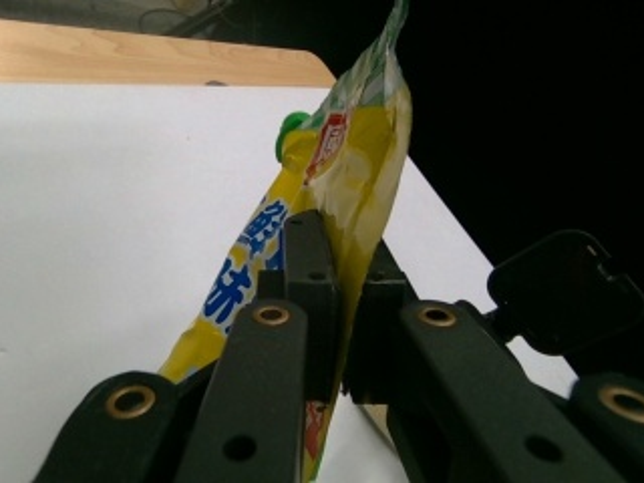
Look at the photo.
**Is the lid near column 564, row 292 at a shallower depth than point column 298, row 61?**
Yes

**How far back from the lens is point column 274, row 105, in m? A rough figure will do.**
0.45 m

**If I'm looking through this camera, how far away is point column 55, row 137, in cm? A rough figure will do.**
26 cm

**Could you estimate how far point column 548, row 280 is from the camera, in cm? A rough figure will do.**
30 cm

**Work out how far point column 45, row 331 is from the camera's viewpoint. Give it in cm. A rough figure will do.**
20 cm

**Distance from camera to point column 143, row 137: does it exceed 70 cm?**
No

